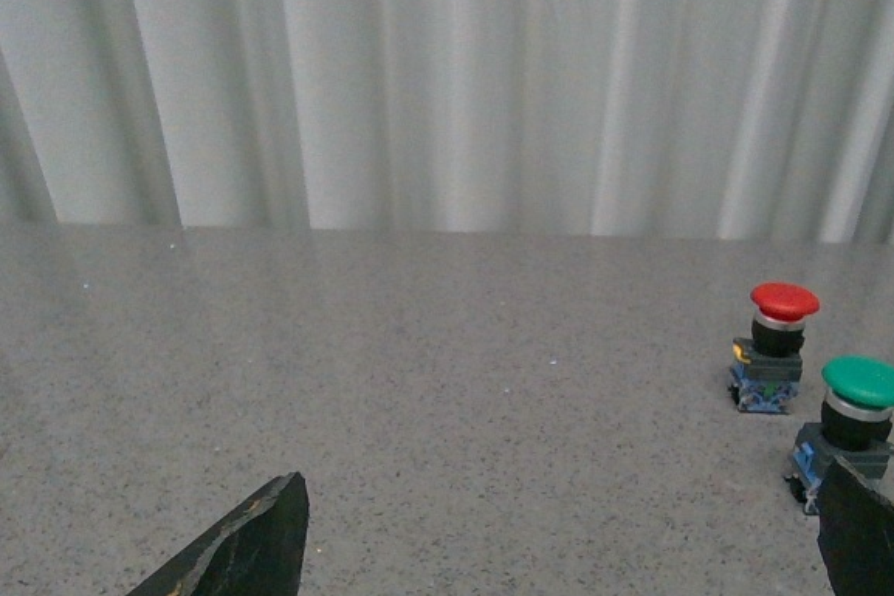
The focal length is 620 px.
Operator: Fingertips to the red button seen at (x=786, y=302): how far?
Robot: The red button seen at (x=786, y=302) is located 29.7 centimetres from the end effector's fingertips.
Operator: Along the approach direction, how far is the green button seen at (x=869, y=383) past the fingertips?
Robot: The axial distance from the jaws to the green button seen at (x=869, y=383) is 15.4 centimetres.
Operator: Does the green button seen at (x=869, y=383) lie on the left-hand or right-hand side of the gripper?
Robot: For alignment with the green button seen at (x=869, y=383), the direction of travel is right.
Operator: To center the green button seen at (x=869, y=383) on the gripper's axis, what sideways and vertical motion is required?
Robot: The in-plane displacement from the gripper axis to the green button seen at (x=869, y=383) amounts to 15.9 centimetres right and 7.8 centimetres down.
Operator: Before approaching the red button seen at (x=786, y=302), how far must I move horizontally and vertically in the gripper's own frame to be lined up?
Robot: Aligning the claw with the red button seen at (x=786, y=302) in gripper coordinates takes 15.6 centimetres right and 7.8 centimetres down.
